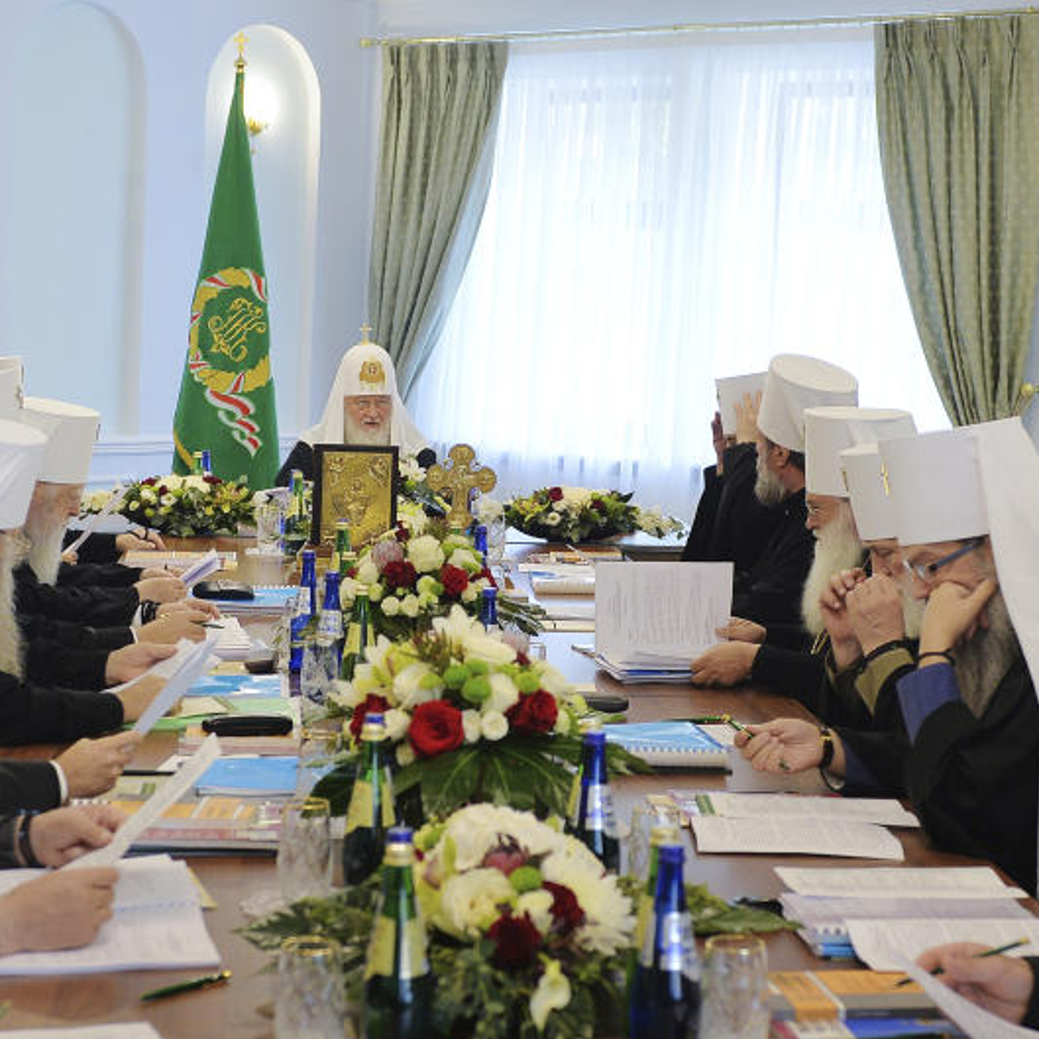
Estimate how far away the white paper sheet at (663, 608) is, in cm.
475.4
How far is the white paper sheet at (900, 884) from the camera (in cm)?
267.8
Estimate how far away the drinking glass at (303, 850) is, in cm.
237.7
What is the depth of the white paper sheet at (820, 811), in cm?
317.0
